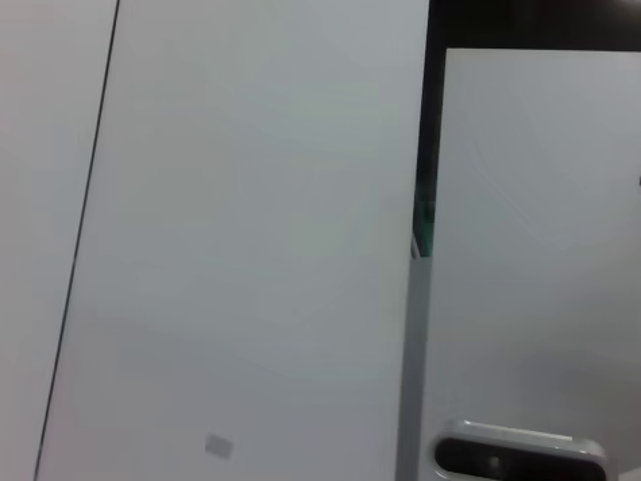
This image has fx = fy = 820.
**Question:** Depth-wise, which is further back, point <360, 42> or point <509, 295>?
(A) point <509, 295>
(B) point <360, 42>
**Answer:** A

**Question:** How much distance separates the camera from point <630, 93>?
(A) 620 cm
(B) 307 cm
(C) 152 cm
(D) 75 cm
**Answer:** C

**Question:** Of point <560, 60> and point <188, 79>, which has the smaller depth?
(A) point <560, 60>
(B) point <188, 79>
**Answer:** B

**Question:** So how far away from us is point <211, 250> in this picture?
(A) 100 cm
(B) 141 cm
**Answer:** A

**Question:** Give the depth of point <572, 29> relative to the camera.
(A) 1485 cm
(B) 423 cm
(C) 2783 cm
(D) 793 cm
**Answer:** B

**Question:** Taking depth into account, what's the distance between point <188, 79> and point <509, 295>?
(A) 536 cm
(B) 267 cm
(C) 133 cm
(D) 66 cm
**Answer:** D

